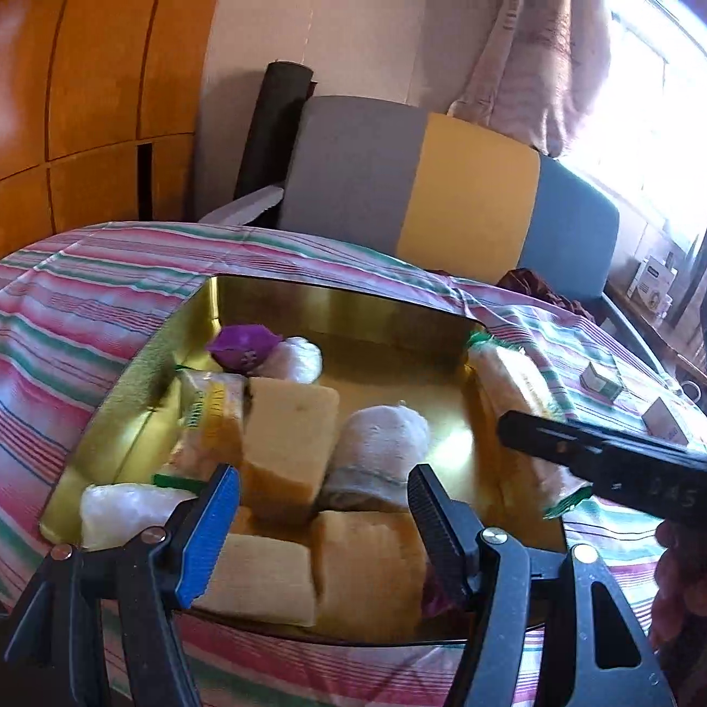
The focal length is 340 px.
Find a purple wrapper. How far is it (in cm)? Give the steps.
Pixel: (241, 347)
Endpoints: (222, 367), (260, 324)
Apparent size = √((260 − 222)² + (367 − 324)²) = 57 px
Real size ≈ 4.5 cm
Distance = focal length × real size / apparent size = 340 × 4.5 / 57 = 26.8 cm
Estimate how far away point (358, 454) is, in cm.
17.7
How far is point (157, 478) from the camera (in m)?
0.176
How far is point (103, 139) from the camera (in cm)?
61.0
